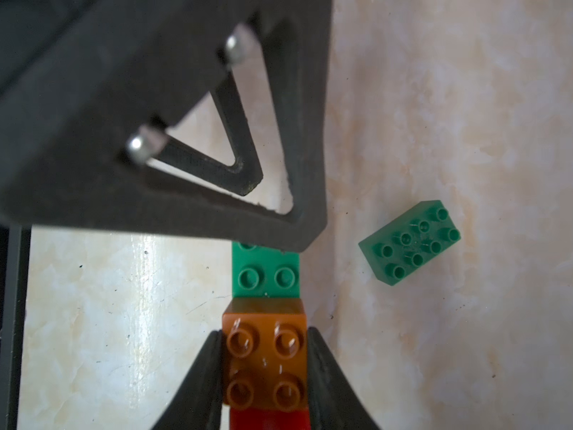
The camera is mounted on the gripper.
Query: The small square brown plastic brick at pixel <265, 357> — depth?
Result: 8.9 centimetres
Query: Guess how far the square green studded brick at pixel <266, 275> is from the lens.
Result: 10.8 centimetres
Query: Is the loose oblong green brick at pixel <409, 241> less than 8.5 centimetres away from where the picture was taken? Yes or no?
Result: No
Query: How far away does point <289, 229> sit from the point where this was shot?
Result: 7.8 centimetres
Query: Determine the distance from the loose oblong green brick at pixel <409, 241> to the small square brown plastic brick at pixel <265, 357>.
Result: 13.7 centimetres
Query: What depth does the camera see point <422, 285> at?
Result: 20.7 centimetres
